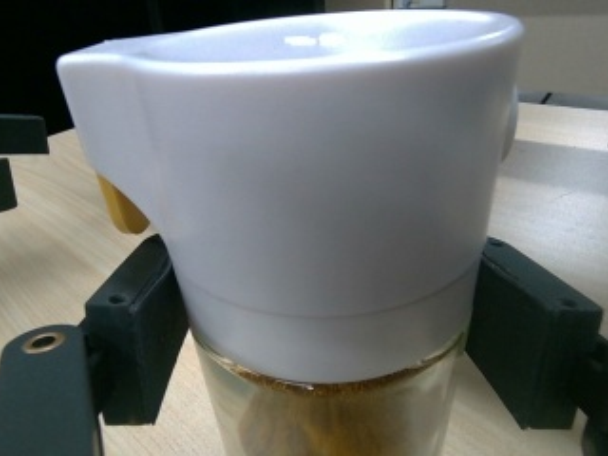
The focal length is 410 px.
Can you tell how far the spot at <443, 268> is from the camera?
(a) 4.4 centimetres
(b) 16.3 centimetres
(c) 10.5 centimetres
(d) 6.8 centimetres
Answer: d
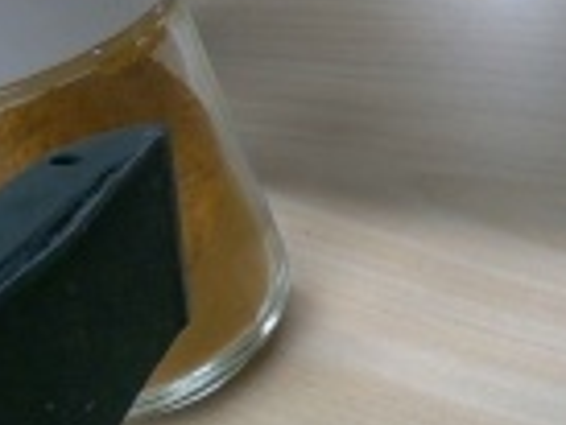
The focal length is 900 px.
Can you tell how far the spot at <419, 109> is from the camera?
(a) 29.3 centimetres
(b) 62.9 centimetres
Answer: a
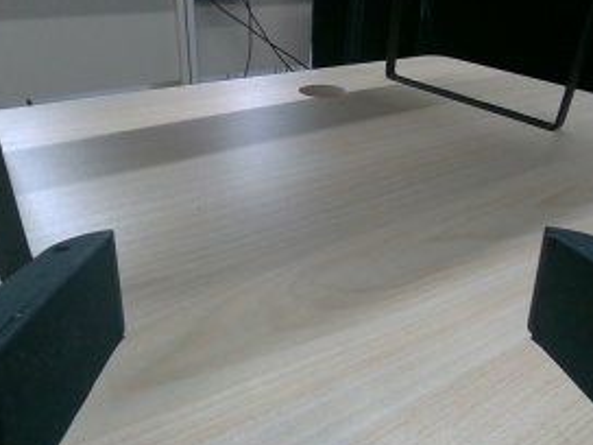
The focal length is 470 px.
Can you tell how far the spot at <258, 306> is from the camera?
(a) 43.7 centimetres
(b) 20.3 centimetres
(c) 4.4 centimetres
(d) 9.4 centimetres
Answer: b
